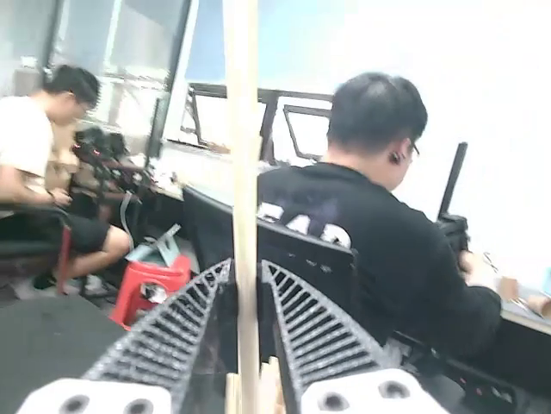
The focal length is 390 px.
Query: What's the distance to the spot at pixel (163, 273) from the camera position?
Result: 4.5 feet
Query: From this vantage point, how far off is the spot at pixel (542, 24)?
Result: 4.8 feet
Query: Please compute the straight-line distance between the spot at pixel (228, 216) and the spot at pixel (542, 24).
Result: 5.0 feet
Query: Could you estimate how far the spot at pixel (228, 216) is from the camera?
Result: 2.4 feet
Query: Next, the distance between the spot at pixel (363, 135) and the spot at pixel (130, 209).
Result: 3.8 feet
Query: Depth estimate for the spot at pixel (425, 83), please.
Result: 5.6 feet
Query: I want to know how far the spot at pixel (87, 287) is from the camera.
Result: 5.1 feet
